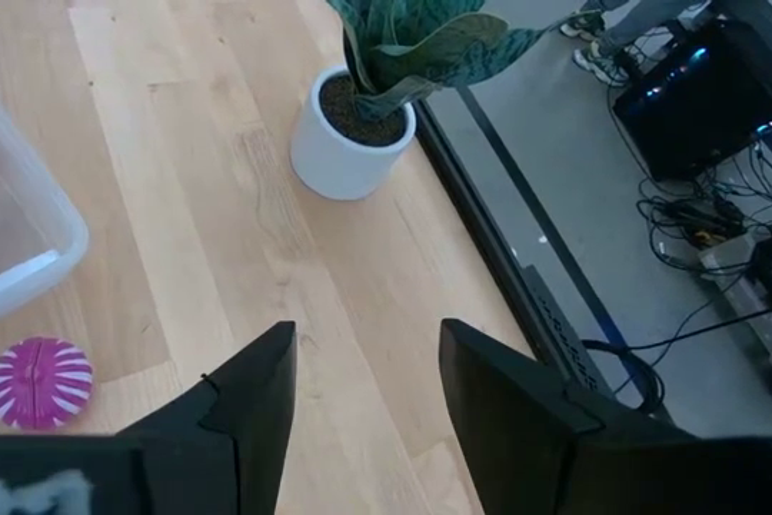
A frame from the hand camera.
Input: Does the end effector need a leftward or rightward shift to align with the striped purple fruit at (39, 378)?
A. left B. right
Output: A
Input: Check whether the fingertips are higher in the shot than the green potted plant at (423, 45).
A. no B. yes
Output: A
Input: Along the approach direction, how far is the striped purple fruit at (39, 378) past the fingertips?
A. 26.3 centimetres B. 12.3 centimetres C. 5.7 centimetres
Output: B
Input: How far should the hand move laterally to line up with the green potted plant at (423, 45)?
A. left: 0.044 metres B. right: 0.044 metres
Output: B
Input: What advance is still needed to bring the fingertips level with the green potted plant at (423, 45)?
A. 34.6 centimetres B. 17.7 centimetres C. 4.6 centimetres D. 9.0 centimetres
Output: B
